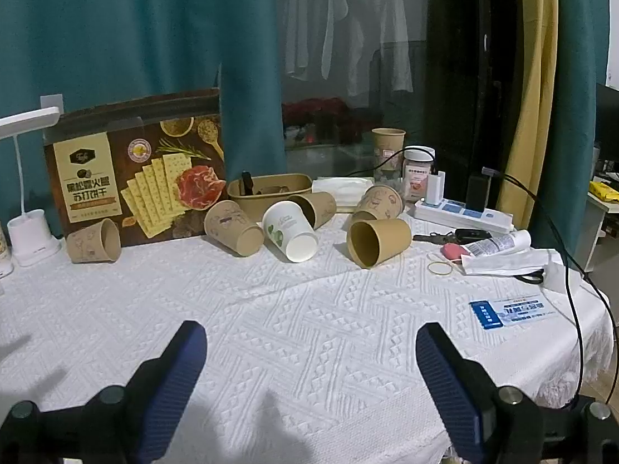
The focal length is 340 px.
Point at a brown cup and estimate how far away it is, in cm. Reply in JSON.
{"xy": [227, 224], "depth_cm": 53.6}
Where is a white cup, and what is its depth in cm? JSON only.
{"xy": [286, 226], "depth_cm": 51.7}
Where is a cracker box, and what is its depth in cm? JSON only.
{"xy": [141, 163], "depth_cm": 53.0}
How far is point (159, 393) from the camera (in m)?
0.07
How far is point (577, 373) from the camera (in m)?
0.34
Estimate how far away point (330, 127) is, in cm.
127.6
